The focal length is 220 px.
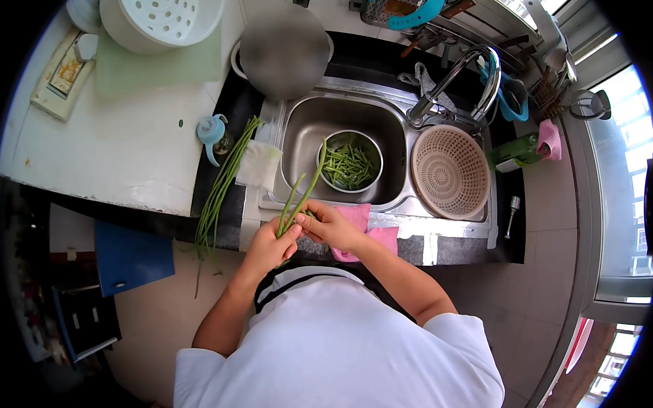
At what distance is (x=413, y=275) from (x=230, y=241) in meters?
0.42

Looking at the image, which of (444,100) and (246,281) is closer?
(246,281)

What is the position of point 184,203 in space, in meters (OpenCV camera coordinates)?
(-0.320, -0.002, 0.416)

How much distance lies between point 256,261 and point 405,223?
398 millimetres

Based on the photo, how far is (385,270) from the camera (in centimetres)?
35.2

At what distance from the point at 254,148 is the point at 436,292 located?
0.52 metres

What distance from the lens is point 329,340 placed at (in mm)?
203

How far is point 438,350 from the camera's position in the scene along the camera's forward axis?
18.2 cm

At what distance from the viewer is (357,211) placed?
1.767ft

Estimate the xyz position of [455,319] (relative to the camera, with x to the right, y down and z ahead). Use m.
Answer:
(0.196, 0.176, 0.255)

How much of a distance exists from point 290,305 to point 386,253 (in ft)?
0.58

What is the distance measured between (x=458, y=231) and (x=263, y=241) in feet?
1.78

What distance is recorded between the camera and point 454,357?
0.550 feet

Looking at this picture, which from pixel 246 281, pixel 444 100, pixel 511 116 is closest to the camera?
pixel 246 281

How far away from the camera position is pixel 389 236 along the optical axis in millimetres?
537

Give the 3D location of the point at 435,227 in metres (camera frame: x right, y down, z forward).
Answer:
(0.306, 0.064, 0.558)

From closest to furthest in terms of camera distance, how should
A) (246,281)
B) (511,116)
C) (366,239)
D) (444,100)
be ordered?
(246,281) → (366,239) → (511,116) → (444,100)

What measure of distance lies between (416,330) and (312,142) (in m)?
0.67

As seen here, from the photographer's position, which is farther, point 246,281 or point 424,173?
point 424,173

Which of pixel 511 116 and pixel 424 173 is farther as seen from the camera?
pixel 424 173

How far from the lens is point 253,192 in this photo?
0.52 metres

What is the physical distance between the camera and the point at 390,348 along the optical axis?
19.2 cm

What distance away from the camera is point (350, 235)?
1.151 ft
